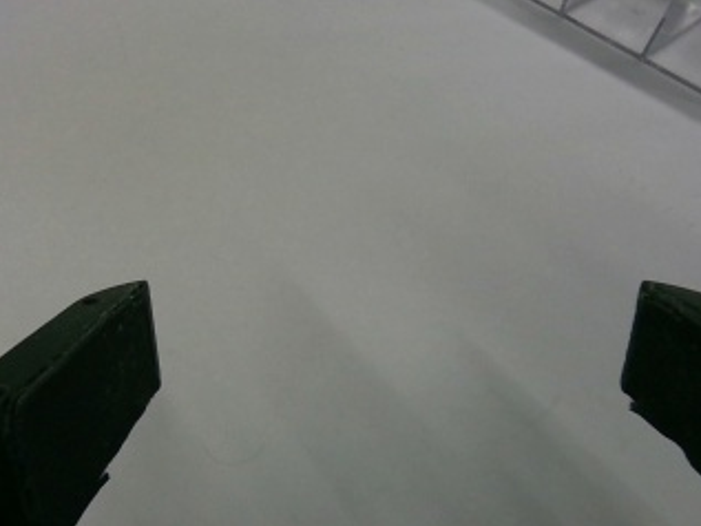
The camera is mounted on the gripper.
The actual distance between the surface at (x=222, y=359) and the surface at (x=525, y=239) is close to 101 millimetres.
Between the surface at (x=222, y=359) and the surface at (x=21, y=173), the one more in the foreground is the surface at (x=222, y=359).
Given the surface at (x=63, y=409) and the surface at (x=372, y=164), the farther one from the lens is the surface at (x=372, y=164).
